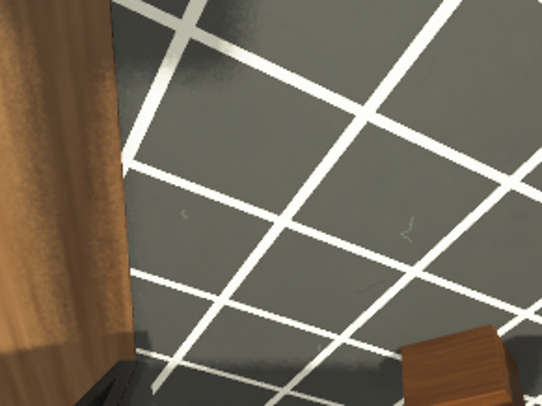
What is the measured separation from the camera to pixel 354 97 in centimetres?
9.6

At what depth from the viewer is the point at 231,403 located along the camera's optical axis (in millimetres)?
180

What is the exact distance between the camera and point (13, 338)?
6.35 inches

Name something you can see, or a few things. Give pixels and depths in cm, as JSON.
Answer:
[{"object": "block", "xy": [462, 386], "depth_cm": 13.5}]

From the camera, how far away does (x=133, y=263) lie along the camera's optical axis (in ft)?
0.443

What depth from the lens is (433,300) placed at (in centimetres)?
13.5

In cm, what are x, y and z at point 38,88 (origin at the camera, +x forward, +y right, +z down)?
(10.1, -3.8, -1.9)

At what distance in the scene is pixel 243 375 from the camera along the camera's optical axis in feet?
0.550

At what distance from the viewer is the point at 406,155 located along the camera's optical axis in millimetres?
104

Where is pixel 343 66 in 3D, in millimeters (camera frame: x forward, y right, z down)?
(91, 12, -22)

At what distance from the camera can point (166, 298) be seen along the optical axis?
14.4cm
